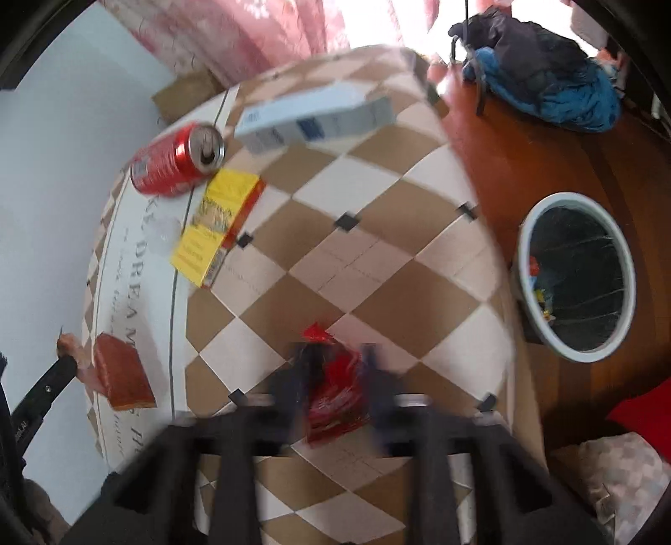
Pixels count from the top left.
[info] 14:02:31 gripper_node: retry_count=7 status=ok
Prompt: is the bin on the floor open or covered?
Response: open at the top

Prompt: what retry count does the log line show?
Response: the log line shows a retry count of 7.

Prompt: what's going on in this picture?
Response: a robot-style gripper is over a red wrapper on a table with a diamond-patterned cover, with a red can and some boxes nearby and a bin on the floor.

Prompt: Estimate the real-world distance between point <478, 291> and the red wrapper at pixel <333, 392>. Report lengths in meters. Digits only.
Response: 0.098

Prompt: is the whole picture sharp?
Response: no, it's soft overall and the gripper close to the camera is quite blurry.

